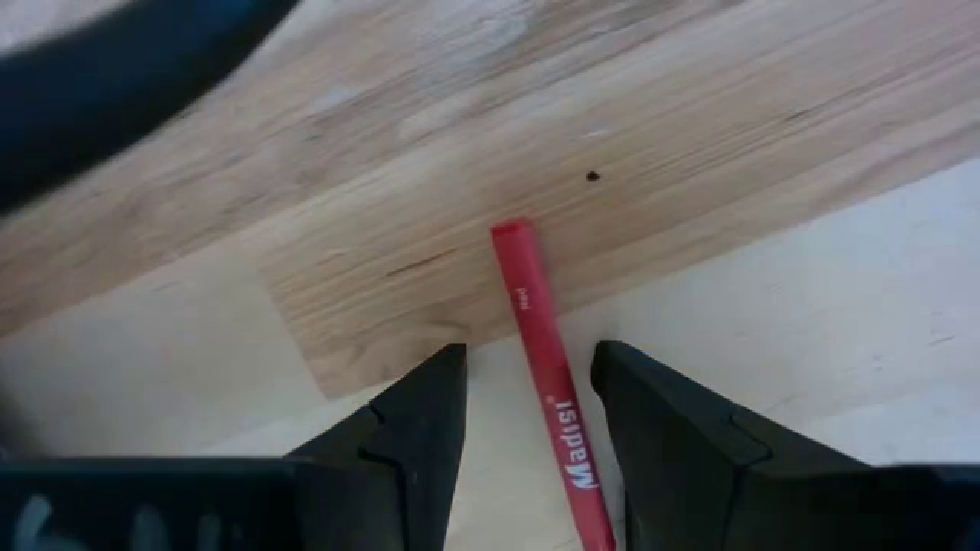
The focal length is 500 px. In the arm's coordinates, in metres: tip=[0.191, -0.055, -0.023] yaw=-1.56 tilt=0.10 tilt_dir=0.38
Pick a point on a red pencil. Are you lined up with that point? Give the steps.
Red pencil: at (529, 305)
Spot straight below the gripper: (539, 366)
Error right in the image ≈ -0.004 m
Error up in the image ≈ 0.018 m
Image right, in the arm's axes = (cos(yaw), sin(yaw)) = (cos(-1.56), sin(-1.56)) = (0.011, -1.000)
Image up, in the arm's axes = (-sin(yaw), cos(yaw)) = (1.000, 0.011)
Move = error right × image right + error up × image up = -0.004 × (0.011, -1.000) + 0.018 × (1.000, 0.011) = (0.018, 0.004) m
Goal = tip + move = (0.191, -0.055) + (0.018, 0.004) = (0.209, -0.051) m
Length of the move = √(0.018² + 0.004²) = 0.018 m
Lined up (within 0.02 m)? 0.018 < 0.02, so yes
